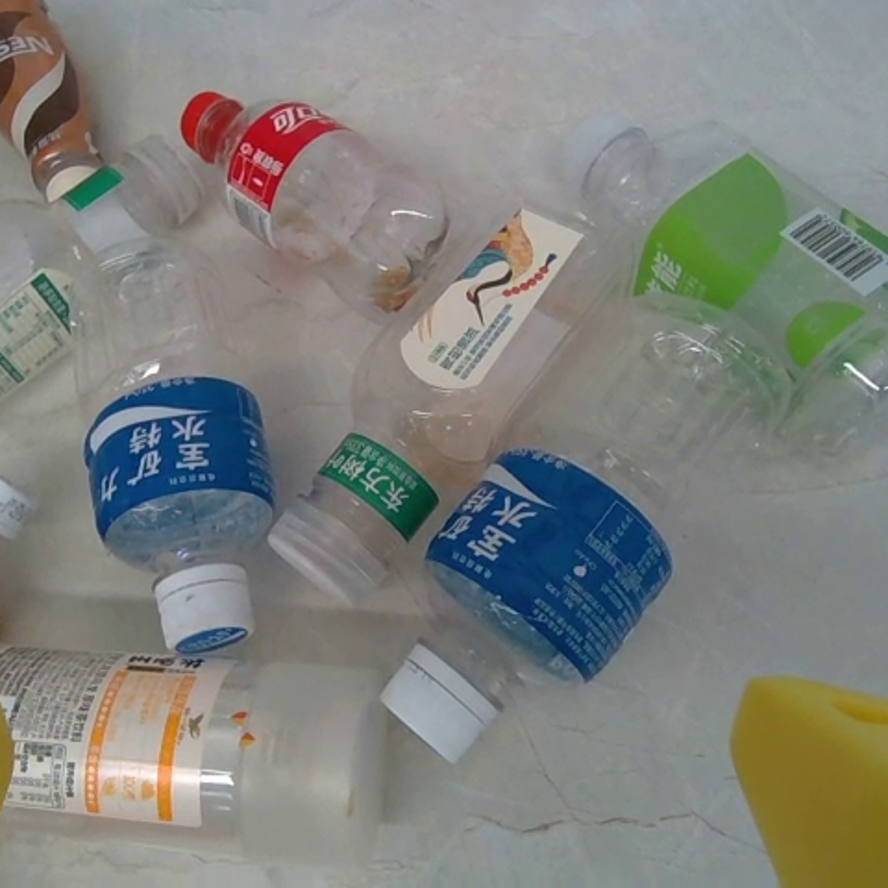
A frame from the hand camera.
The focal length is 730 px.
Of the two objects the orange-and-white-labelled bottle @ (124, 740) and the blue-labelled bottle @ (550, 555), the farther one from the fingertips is the orange-and-white-labelled bottle.
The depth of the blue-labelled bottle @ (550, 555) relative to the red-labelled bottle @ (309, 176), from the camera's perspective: closer.
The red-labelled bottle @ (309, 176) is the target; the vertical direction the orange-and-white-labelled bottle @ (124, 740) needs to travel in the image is up.
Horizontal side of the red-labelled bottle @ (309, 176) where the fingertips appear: right
